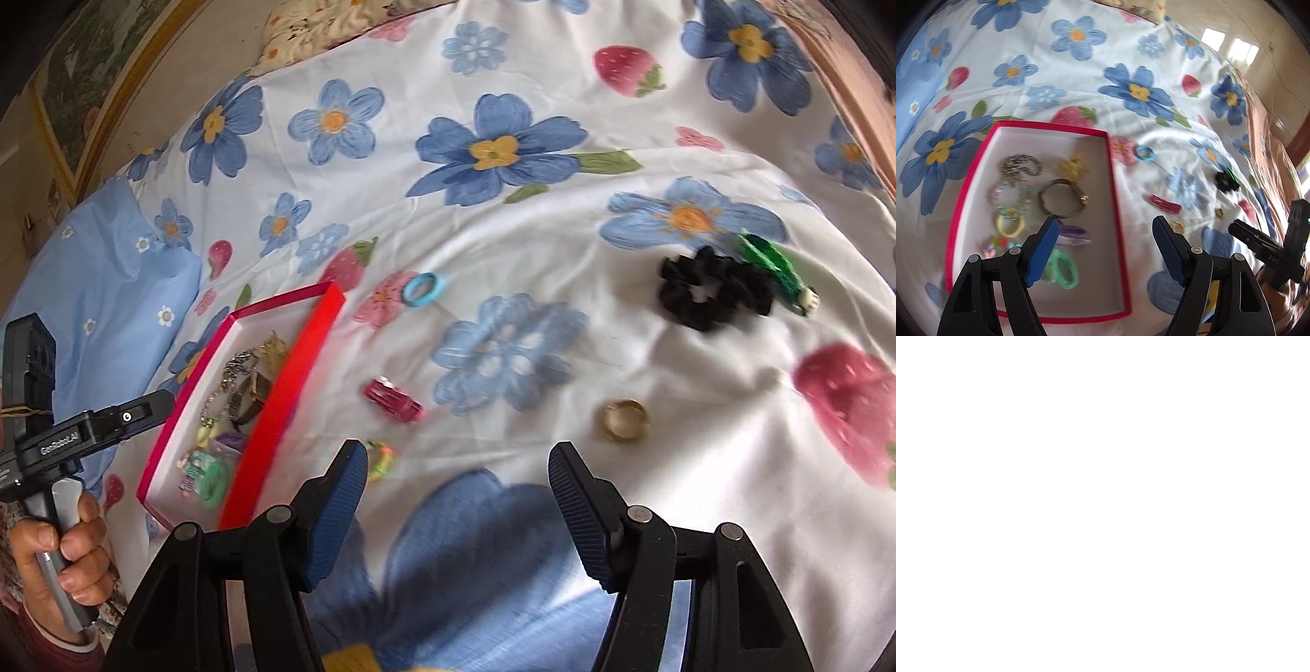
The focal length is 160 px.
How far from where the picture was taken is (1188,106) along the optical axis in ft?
1.835

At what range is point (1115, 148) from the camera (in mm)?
328

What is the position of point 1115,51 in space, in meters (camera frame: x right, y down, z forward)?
(0.035, -0.429, 0.423)

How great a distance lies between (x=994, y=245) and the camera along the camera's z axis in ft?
0.480

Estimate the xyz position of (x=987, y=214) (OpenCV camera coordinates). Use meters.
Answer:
(-0.157, 0.050, 0.165)

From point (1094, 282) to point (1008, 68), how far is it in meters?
0.575

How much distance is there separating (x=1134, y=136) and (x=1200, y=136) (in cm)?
27.6

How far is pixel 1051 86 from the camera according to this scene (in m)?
0.393

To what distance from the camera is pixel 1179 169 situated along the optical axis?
33.4cm

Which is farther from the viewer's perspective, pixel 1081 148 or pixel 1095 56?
pixel 1095 56

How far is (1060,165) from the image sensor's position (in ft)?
0.771

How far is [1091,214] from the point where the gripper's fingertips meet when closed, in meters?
0.084

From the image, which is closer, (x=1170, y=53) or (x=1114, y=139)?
(x=1114, y=139)

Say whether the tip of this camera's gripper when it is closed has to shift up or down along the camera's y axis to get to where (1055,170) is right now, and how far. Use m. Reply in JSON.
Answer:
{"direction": "up", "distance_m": 0.045}

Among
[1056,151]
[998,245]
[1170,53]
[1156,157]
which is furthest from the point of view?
[1170,53]

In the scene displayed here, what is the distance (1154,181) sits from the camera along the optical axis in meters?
0.294

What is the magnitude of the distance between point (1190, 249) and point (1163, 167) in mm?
268

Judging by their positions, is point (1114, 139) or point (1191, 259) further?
point (1114, 139)

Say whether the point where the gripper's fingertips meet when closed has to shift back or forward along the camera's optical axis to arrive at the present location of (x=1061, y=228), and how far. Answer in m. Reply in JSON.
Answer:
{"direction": "forward", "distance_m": 0.054}

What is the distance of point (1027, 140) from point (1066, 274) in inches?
8.77

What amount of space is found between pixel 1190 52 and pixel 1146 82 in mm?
275

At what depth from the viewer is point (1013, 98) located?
0.337m

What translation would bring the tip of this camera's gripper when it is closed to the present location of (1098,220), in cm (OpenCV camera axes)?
(-0.9, 2.3, 7.8)

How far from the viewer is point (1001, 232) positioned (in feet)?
0.520

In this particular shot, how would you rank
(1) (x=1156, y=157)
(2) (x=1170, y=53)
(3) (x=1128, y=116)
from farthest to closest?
(2) (x=1170, y=53)
(3) (x=1128, y=116)
(1) (x=1156, y=157)

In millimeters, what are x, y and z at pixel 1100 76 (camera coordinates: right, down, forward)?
(-17, -341, 462)

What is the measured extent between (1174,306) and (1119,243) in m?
0.119
